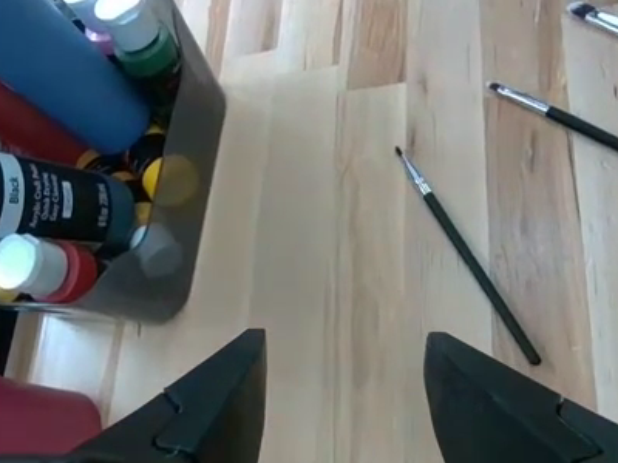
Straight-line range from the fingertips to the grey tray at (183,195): 22.1 cm.
